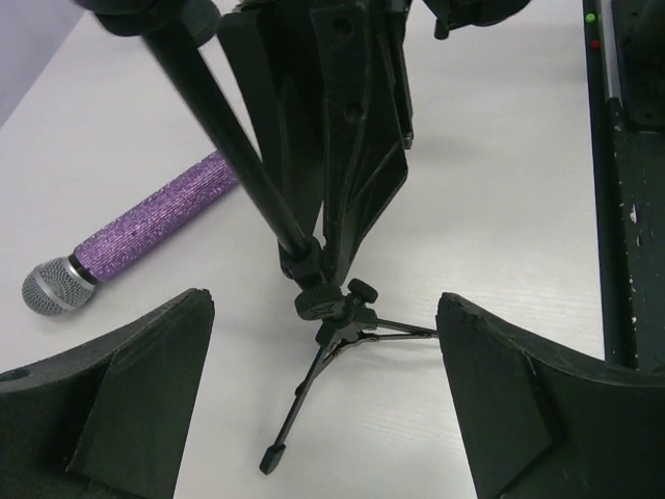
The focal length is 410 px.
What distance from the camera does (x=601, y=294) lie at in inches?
12.15

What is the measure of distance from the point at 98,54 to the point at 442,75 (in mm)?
480

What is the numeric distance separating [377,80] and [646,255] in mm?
272

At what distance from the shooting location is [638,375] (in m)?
0.073

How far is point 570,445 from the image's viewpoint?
0.068m

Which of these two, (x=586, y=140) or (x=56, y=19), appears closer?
(x=586, y=140)

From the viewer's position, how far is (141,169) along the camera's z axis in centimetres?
45.3

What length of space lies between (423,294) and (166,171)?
0.305 m

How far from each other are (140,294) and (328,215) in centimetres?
26.7

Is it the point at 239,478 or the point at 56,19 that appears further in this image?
the point at 56,19

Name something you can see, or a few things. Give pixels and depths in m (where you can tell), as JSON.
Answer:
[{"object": "tripod", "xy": [333, 322]}, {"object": "microphone", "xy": [156, 224], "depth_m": 0.376}]

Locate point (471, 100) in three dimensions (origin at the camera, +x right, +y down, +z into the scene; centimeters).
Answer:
(14.1, -15.5, 41.6)

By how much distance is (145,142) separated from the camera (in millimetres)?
471

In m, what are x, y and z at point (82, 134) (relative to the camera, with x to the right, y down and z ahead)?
(-0.310, -0.145, 0.499)

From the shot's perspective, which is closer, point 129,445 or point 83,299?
point 129,445

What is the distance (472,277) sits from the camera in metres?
0.331

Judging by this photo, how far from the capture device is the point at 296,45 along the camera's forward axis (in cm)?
18.1

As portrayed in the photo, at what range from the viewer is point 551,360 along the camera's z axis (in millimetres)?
84
